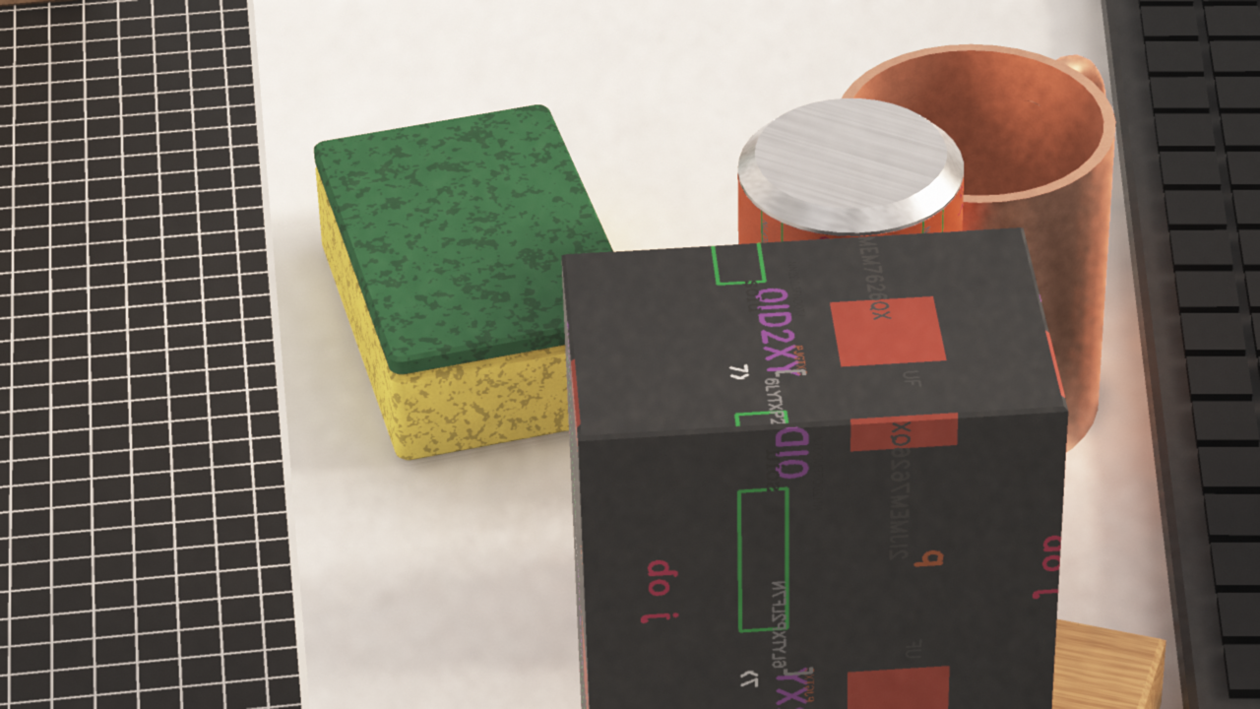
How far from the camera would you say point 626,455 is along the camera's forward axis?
0.800m

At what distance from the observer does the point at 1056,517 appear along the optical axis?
32.20 inches

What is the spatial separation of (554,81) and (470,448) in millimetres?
177

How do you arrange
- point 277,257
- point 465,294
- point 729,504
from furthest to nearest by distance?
point 277,257 → point 465,294 → point 729,504

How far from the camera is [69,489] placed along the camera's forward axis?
2120 millimetres

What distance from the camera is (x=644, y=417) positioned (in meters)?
0.801

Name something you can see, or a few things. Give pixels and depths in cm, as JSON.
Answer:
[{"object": "sponge", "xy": [458, 272], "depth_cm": 105.8}]

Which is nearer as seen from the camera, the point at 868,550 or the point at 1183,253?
the point at 868,550

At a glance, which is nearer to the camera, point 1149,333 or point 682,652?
point 682,652

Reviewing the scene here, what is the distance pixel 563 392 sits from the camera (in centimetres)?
104.9

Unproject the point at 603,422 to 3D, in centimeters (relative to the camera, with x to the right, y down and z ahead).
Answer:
(-0.5, 1.4, 80.0)

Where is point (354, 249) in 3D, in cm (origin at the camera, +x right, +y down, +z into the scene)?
(-7.4, -2.8, 106.7)

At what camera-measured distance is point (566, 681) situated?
3.222 feet

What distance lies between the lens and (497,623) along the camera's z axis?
3.280 ft

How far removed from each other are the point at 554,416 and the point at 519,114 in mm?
105

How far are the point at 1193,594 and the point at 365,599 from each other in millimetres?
209

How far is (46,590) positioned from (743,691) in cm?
125.9

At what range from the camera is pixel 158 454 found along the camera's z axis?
2142 millimetres
